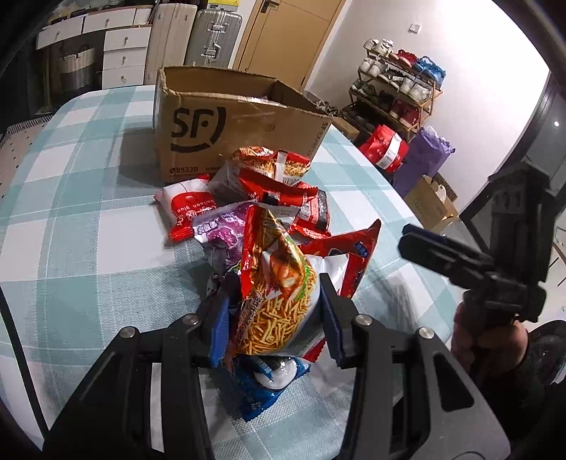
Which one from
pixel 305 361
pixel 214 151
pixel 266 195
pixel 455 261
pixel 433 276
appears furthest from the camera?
pixel 433 276

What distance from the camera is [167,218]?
19.8 centimetres

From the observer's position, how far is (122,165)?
216mm

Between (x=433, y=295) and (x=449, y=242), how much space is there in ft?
0.690

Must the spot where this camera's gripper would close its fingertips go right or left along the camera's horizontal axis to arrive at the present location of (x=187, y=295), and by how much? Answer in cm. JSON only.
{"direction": "left", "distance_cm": 7.3}

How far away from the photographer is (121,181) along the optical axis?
20.2cm

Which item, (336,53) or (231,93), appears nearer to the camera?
(231,93)

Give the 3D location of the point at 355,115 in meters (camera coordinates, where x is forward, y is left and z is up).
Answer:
(1.554, -0.637, 0.868)

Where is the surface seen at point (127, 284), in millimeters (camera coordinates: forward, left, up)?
(143, 124, -51)

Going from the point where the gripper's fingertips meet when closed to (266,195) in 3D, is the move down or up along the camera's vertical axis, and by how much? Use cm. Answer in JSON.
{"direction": "up", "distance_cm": 5.6}

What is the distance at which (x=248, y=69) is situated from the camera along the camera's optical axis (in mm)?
1839

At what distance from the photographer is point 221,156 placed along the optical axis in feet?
0.726

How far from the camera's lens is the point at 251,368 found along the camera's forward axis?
11.6 centimetres

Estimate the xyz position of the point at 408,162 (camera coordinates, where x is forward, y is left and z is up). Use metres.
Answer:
(1.237, -0.880, 0.397)

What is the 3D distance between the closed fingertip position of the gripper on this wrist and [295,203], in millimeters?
71

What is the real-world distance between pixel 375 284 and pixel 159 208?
0.841 ft

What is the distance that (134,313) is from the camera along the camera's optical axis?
13.2 centimetres

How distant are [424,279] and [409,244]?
21.4 centimetres

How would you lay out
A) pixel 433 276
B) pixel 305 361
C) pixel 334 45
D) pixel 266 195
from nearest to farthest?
pixel 305 361
pixel 266 195
pixel 433 276
pixel 334 45

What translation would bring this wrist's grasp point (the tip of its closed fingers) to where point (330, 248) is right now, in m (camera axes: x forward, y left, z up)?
(0.058, -0.047, 0.011)

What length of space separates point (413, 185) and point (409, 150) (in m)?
0.241

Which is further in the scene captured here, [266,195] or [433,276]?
[433,276]

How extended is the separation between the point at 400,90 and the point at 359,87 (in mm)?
411

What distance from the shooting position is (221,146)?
210mm

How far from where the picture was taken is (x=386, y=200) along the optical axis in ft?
1.232

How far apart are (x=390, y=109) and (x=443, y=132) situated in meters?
0.470
